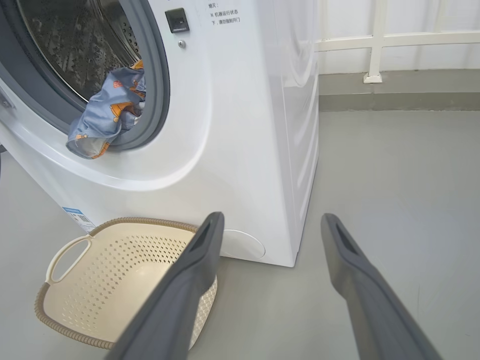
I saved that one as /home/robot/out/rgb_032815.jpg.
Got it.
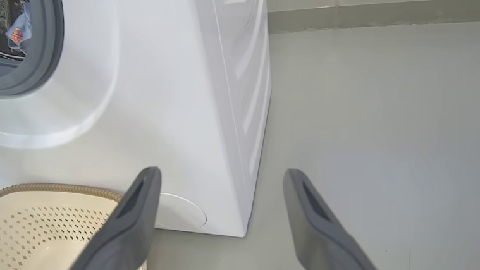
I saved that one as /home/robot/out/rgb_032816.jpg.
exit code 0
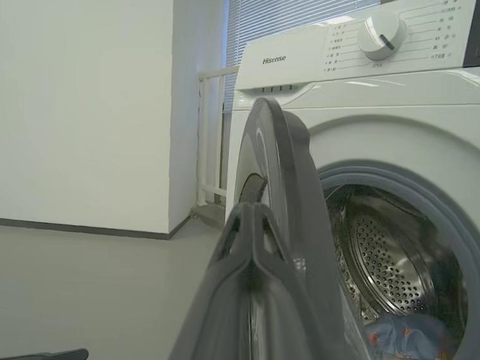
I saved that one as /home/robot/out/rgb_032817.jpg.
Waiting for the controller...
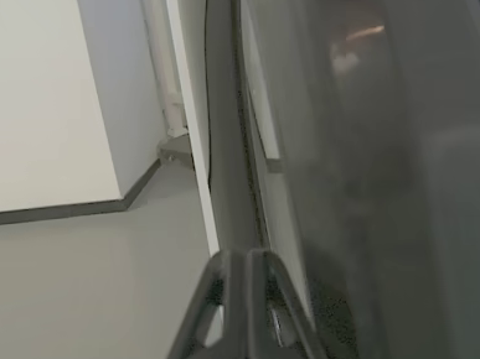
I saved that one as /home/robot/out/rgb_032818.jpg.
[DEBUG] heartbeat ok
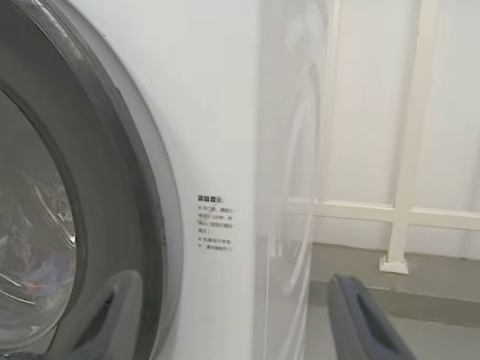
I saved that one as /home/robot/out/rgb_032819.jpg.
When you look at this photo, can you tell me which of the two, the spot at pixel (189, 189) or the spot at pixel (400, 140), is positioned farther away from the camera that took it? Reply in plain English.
The more distant is the spot at pixel (400, 140).
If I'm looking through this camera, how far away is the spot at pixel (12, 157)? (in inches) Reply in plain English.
Estimated at 17.4 inches.
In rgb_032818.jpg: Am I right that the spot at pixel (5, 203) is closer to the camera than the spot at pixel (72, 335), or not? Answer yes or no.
No
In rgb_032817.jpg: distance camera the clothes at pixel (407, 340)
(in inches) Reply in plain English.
Depth: 18.0 inches.
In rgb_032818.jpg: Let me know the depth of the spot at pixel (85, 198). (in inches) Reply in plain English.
Roughly 63.1 inches.
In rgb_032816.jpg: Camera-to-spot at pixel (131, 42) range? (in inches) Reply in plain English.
Depth: 10.3 inches.
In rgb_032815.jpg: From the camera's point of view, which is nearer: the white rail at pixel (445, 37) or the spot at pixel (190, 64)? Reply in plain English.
The spot at pixel (190, 64), I think.
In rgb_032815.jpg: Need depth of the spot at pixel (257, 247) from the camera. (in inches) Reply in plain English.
About 17.8 inches.
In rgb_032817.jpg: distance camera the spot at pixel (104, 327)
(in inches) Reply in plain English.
Its depth is about 39.4 inches.
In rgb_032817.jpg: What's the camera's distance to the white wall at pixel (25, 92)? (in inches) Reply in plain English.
Roughly 66.8 inches.
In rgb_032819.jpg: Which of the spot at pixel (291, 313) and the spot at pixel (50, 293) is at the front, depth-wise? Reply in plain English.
It looks like the spot at pixel (50, 293) is nearer.
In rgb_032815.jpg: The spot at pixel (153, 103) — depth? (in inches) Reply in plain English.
Depth: 13.3 inches.
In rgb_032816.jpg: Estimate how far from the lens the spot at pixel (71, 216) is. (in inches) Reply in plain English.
Approximately 18.8 inches.
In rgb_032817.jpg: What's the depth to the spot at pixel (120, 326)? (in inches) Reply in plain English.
39.8 inches.
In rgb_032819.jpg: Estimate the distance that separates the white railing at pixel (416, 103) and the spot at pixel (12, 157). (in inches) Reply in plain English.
Around 34.3 inches.
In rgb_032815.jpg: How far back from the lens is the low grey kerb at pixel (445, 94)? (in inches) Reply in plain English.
Estimated at 31.3 inches.
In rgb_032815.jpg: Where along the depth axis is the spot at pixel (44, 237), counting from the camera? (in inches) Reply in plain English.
Maybe 30.0 inches.
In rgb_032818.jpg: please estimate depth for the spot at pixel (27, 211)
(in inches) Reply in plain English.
About 64.1 inches from the camera.
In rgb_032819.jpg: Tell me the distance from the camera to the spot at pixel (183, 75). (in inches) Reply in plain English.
The spot at pixel (183, 75) sits about 13.9 inches away.
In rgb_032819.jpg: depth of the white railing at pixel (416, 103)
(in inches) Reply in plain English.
41.6 inches or so.
